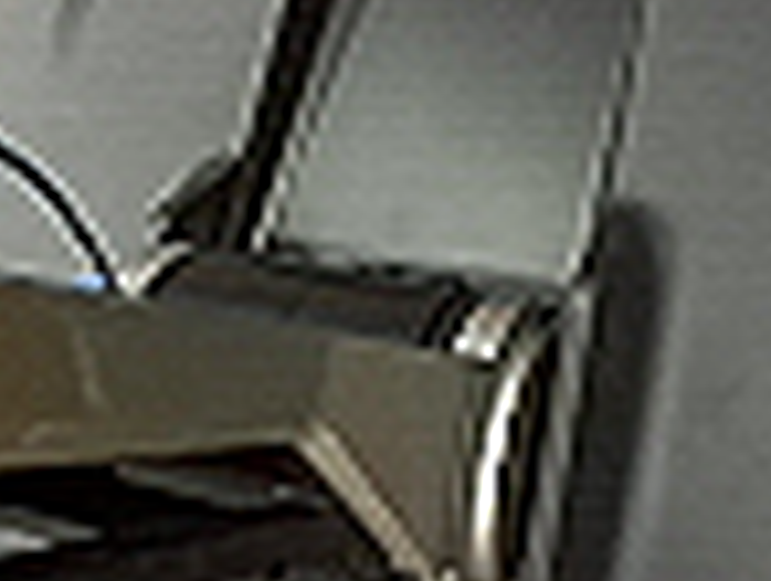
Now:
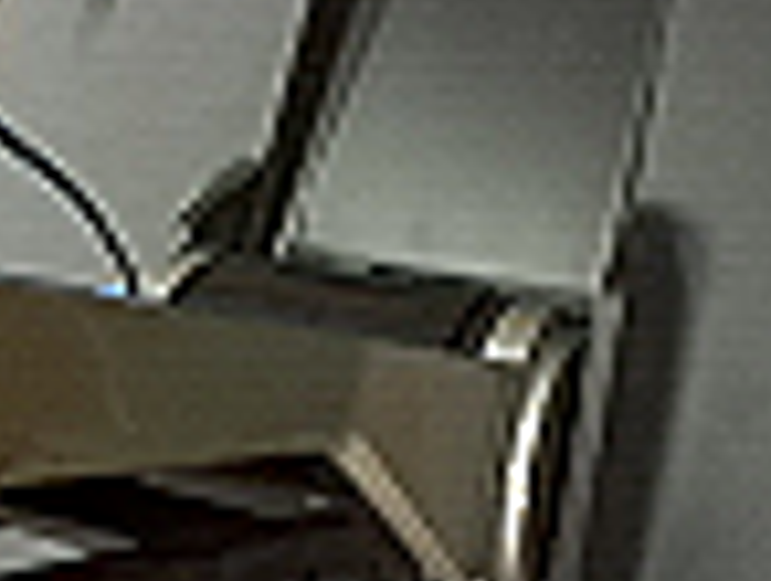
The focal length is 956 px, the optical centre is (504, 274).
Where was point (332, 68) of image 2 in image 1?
[311, 60]
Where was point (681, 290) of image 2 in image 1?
[656, 284]
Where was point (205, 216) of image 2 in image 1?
[186, 206]
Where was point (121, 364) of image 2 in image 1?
[84, 360]
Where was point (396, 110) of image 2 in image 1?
[375, 103]
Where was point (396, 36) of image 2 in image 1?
[375, 30]
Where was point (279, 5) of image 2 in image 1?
out of view
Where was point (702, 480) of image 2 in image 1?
[676, 472]
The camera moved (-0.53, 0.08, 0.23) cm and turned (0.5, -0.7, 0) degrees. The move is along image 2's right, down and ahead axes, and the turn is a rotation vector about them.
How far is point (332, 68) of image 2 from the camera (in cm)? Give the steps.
Same point in image 1: (311, 60)
Lens distortion: small
With the camera's turn undone = (311, 60) rotated by (-0.5, 0.7, 0) degrees = (323, 69)
Shift in x = 323 - 332 = -9 px, too small to triangulate
Depth by eye ≈ 51.8 cm
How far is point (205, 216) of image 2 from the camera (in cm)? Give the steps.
Same point in image 1: (186, 206)
Lens distortion: small
With the camera's turn undone = (186, 206) rotated by (-0.5, 0.7, 0) degrees = (199, 215)
Shift in x = 199 - 205 = -6 px, too small to triangulate
Depth by eye ≈ 47.6 cm
